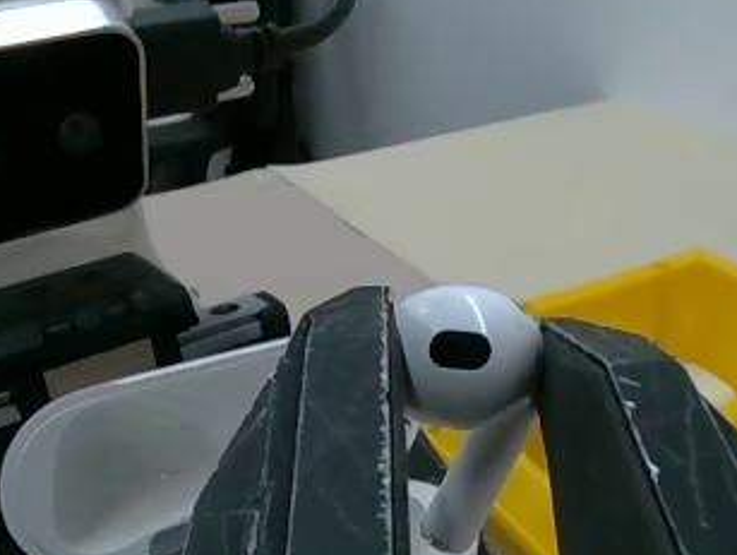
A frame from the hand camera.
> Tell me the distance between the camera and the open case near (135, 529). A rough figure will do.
14 centimeters
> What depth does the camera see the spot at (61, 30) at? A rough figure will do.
15 centimeters
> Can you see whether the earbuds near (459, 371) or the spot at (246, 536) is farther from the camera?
the earbuds near (459, 371)
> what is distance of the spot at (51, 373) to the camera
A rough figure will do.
16 centimeters
